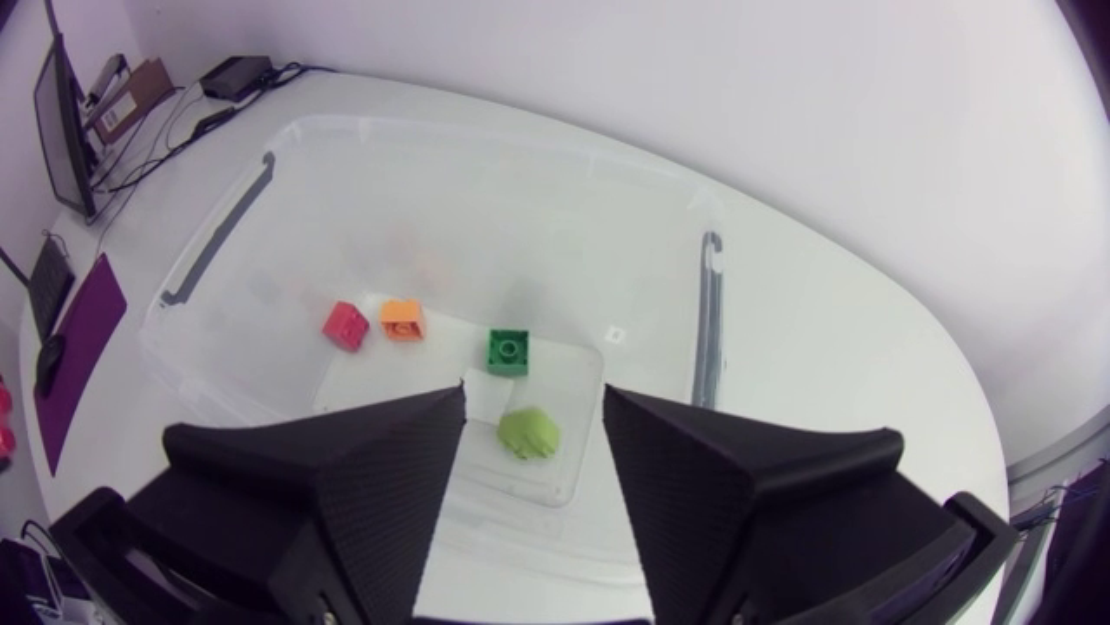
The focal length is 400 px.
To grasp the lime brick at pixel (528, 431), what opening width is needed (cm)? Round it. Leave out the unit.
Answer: 5
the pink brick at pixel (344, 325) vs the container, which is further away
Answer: pink brick
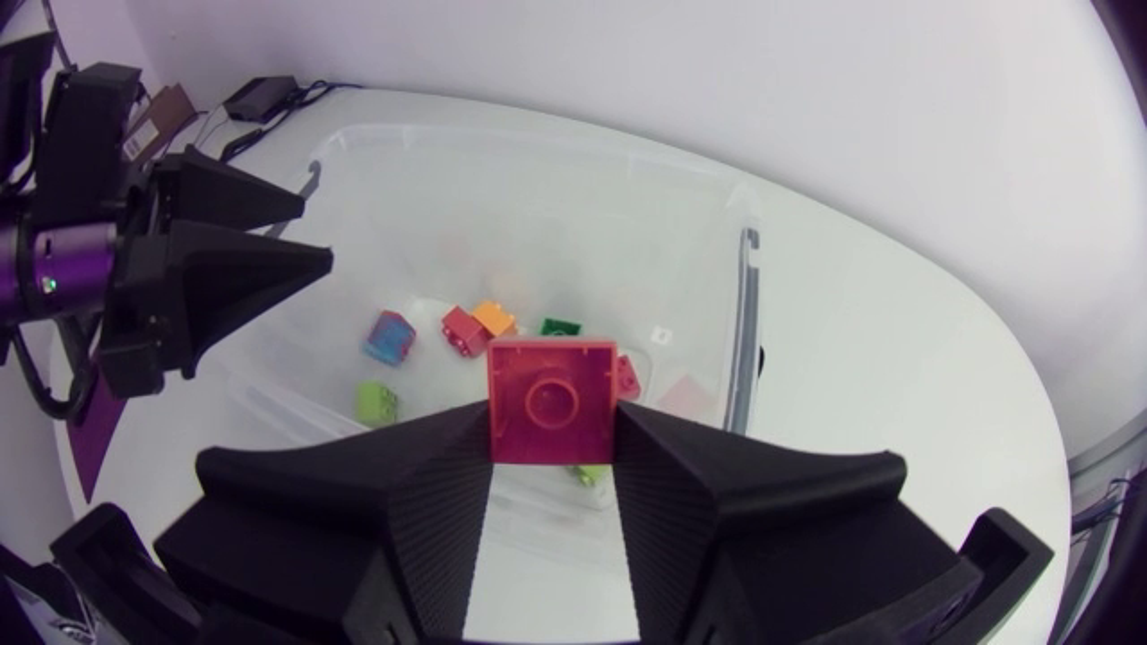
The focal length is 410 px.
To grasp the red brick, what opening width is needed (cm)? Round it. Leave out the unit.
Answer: 3
